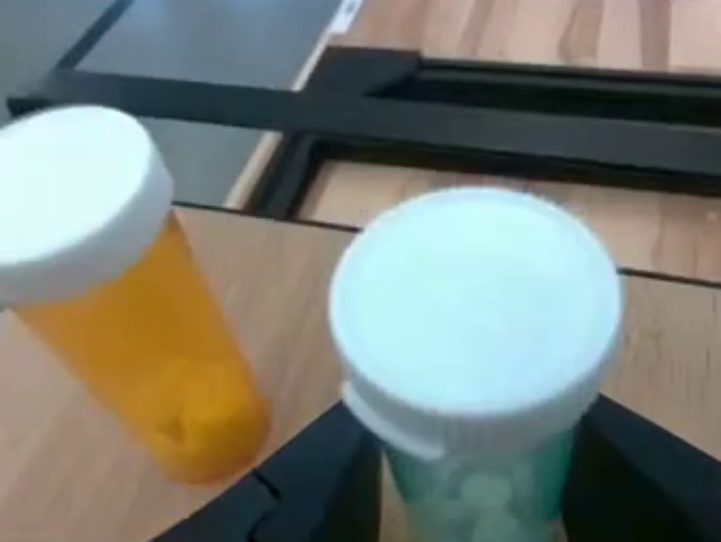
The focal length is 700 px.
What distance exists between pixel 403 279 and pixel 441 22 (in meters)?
0.427

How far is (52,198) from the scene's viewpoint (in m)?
0.074

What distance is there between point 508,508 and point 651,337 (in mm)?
60

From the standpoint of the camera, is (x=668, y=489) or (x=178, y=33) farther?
(x=178, y=33)

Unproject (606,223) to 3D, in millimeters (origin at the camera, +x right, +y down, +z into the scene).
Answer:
(119, -23, 329)

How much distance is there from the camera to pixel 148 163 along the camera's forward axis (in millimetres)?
77

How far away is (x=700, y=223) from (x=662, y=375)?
0.237 metres

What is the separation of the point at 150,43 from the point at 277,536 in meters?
2.248

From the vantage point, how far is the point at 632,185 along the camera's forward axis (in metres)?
0.341

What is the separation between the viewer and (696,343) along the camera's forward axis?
118 mm

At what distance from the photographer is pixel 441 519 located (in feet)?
0.258

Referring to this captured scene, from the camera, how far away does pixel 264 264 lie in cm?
14.6

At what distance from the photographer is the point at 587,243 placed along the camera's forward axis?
0.060 m

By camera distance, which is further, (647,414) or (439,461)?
(647,414)

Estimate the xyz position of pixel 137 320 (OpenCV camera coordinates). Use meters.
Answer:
(-0.027, 0.006, 0.086)

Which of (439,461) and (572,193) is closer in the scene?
(439,461)

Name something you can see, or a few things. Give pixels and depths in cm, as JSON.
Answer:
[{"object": "green medicine bottle", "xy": [471, 365], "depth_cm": 5.6}, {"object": "orange bottle", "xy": [105, 288], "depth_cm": 7.8}]

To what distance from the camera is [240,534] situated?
2.43 inches
